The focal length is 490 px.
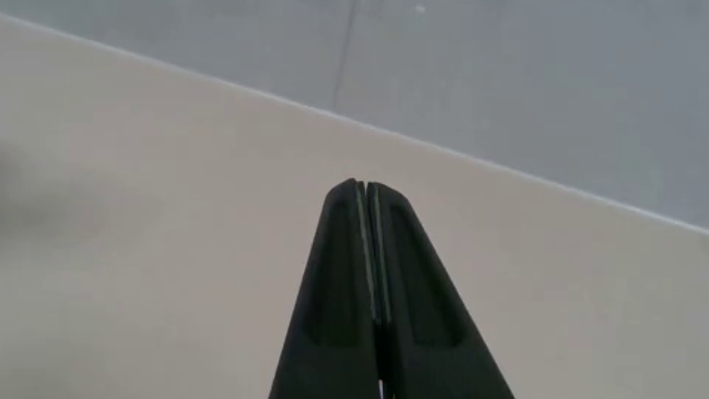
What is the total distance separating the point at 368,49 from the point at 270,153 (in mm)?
214

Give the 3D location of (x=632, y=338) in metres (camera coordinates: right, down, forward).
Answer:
(0.276, 0.139, 0.494)

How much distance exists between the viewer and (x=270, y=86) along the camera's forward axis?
77.0 cm

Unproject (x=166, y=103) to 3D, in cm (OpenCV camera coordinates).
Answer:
(-27.1, -13.9, 69.3)

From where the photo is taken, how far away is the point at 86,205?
48.8 centimetres

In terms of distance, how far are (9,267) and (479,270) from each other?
0.459 metres

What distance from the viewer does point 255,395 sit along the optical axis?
373 millimetres

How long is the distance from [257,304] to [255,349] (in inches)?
1.88

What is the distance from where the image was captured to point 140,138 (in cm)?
60.5

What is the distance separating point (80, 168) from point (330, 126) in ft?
1.173

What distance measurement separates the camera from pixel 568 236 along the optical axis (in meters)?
0.621

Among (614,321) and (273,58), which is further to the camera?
(273,58)

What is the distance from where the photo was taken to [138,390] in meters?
0.353

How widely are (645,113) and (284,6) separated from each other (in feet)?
1.733

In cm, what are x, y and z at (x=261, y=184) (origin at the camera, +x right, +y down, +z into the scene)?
(-11.3, -1.8, 59.0)

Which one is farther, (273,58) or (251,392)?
(273,58)

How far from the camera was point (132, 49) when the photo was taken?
78.0cm

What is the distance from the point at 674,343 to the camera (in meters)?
0.499

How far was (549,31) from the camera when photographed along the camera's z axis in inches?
26.07

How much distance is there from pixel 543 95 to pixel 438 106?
146 millimetres

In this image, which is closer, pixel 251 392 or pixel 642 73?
pixel 251 392
